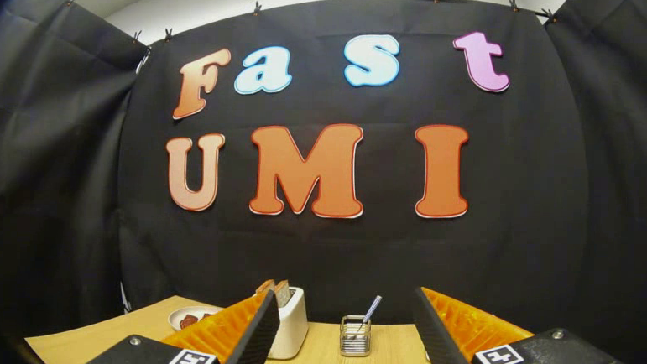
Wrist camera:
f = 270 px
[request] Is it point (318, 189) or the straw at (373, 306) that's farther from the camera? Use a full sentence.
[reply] Depth comparison of point (318, 189) and the straw at (373, 306): the farther is point (318, 189).
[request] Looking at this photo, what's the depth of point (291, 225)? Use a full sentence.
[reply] Point (291, 225) has a depth from the camera of 0.749 m.
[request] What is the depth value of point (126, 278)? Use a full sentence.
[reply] The camera sees point (126, 278) at a depth of 0.900 m.
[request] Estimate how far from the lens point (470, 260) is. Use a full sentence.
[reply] The distance from the camera to point (470, 260) comes out to 0.627 m.
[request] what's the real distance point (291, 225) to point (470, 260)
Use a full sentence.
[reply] distance from point (291, 225) to point (470, 260) is roughly 0.501 m
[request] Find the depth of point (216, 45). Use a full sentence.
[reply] Point (216, 45) has a depth from the camera of 0.946 m.
